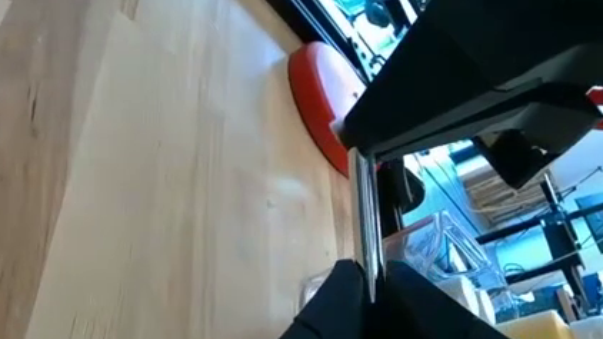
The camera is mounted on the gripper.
Tell me the distance from the viewpoint to point column 189, row 76.
(A) 204 millimeters
(B) 135 millimeters
(C) 467 millimeters
(D) 309 millimeters
Answer: D
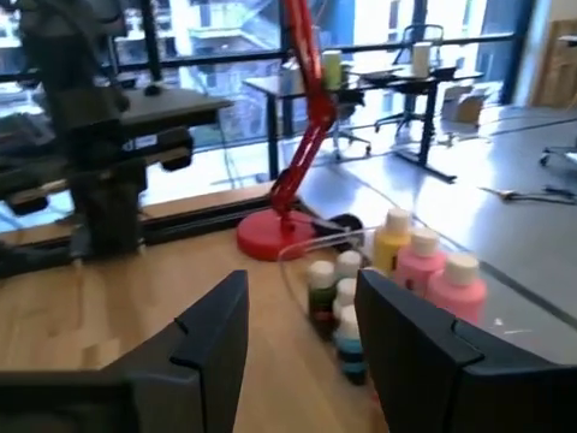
Tell me the distance from the viewpoint to point column 214, row 221.
(A) 743 millimeters
(B) 1307 millimeters
Answer: A
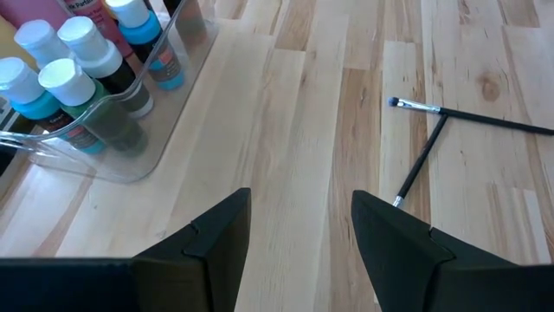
Tell me the distance from the viewpoint to point column 532, row 127.
(A) 264 millimeters
(B) 131 millimeters
(C) 533 millimeters
(D) 65 millimeters
Answer: A
